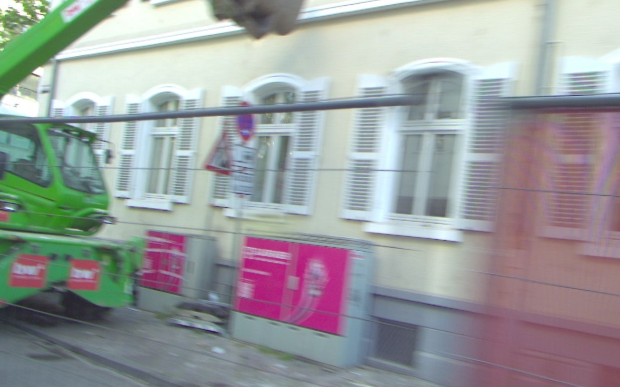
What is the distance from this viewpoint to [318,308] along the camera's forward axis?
6714 mm

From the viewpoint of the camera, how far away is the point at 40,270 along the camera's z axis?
6.87 m

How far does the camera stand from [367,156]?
7358 millimetres

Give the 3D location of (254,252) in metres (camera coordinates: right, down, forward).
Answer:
(-0.78, 0.82, 7.63)

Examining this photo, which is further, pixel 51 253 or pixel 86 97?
pixel 86 97

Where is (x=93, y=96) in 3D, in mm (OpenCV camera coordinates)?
(-4594, -1965, 12226)

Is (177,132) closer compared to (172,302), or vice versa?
(172,302)

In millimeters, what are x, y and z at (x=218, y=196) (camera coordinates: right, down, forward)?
(-1535, 63, 9178)

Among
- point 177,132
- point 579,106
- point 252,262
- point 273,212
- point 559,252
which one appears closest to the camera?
point 579,106

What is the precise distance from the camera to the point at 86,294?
7.28 meters

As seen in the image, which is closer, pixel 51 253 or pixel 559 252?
pixel 559 252

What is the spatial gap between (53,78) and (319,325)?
387 inches

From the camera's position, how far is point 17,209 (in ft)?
24.1

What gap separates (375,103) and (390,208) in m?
5.54

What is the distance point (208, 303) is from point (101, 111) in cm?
530

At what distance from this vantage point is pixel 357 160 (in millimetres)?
7399

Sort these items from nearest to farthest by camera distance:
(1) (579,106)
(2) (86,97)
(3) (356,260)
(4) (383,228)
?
(1) (579,106)
(3) (356,260)
(4) (383,228)
(2) (86,97)

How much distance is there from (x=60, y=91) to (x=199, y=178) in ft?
18.0

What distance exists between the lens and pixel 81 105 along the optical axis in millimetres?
12717

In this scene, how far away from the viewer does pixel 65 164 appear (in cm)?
846

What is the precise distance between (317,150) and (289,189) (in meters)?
0.75

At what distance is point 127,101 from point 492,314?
8590 mm

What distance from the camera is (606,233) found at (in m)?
1.36
